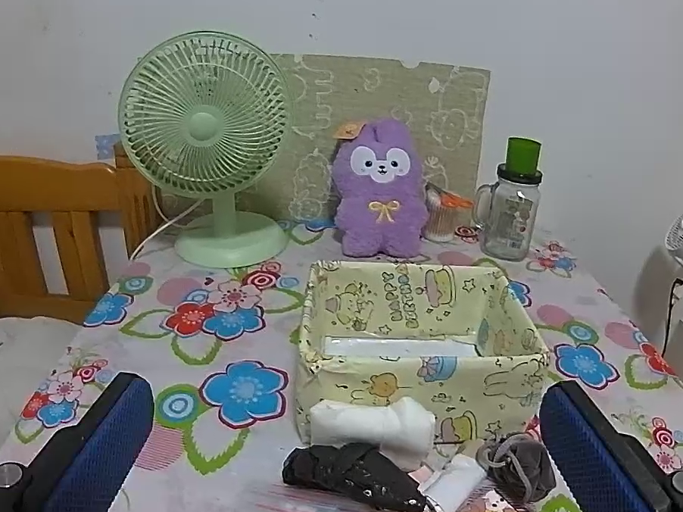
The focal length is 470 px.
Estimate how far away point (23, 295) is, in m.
0.844
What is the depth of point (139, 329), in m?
0.504
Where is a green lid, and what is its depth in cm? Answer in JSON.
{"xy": [522, 150], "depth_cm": 65.3}
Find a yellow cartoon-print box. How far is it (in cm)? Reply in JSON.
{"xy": [450, 338], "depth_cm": 49.3}
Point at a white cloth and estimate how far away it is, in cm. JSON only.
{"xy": [13, 355], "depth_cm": 54.0}
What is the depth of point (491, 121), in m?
0.767
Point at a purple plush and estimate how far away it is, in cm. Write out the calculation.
Position in the image: (378, 170)
Edges: (338, 191), (423, 186)
Size in pixels = √((423 − 338)² + (191 − 186)²) = 85 px
Physical size ≈ 13.1 cm
Distance from the camera = focal length × physical size / size in pixels = 470 × 13.1 / 85 = 72.4 cm
